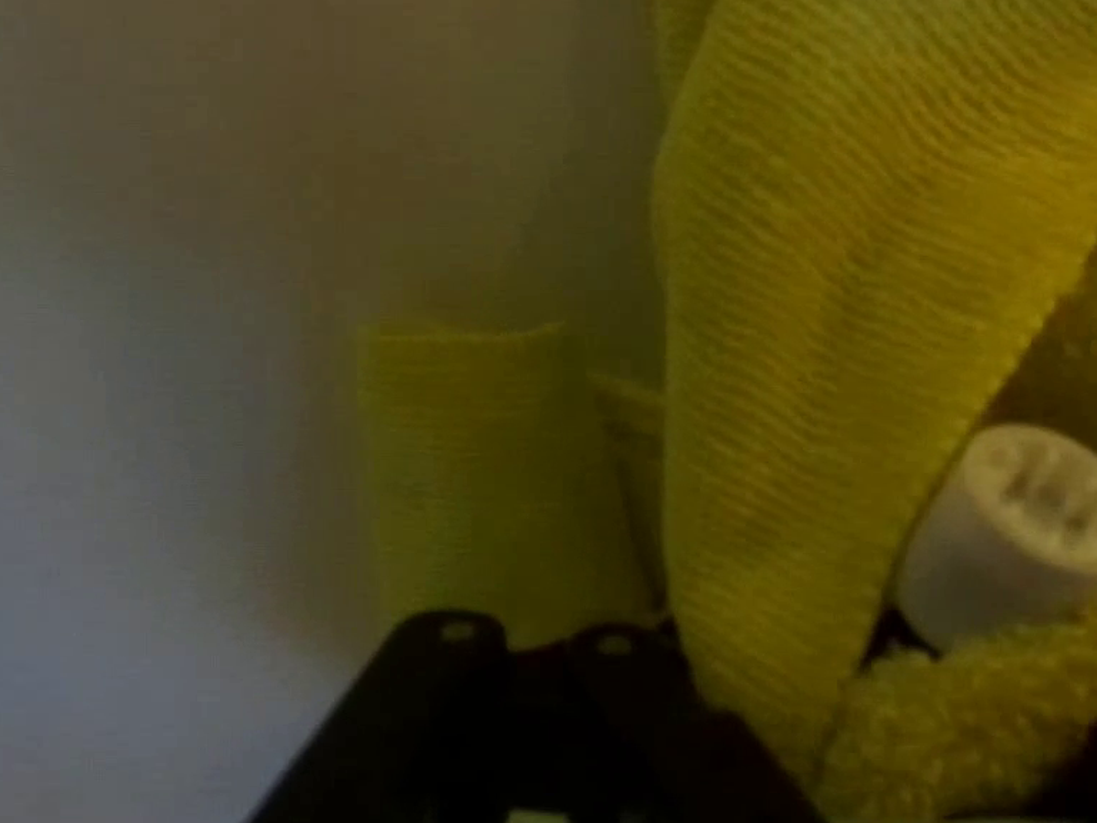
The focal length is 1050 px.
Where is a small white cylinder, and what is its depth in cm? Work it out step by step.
Position in the image: (1023, 533)
Opposite edges: (948, 473), (1068, 613)
Apparent span = √((1068 - 948)² + (613 - 473)²) = 184 px
Real span ≈ 2.0 cm
Depth = focal length × real span / apparent span = 1050 × 2.0 / 184 = 11.4 cm
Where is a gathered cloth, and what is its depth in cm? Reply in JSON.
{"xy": [837, 353], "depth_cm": 12.7}
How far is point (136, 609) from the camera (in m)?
0.204
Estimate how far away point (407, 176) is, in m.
0.160
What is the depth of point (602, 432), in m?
0.170
